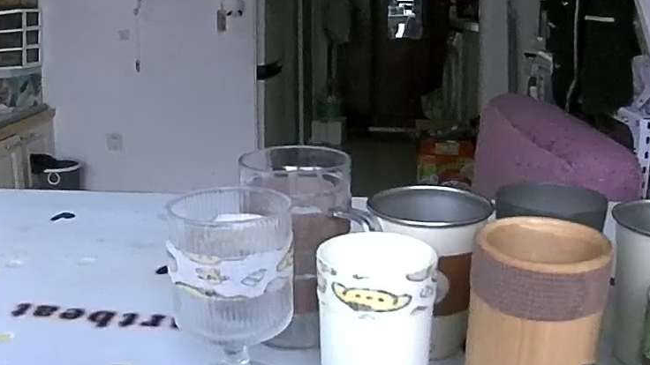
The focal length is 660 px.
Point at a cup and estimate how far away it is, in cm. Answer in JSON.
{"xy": [539, 271], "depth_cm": 28.5}
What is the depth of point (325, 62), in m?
4.36
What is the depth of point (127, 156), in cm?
306.0
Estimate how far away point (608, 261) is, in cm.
29.3
